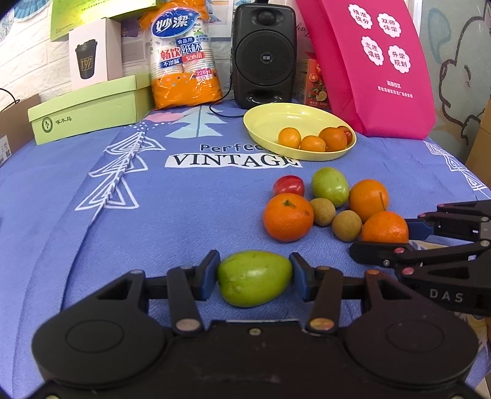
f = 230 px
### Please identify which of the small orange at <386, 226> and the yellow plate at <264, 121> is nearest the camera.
small orange

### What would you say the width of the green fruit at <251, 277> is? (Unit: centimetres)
4.3

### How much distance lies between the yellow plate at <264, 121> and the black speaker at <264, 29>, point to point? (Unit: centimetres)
19.2

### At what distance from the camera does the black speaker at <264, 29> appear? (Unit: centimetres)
34.7

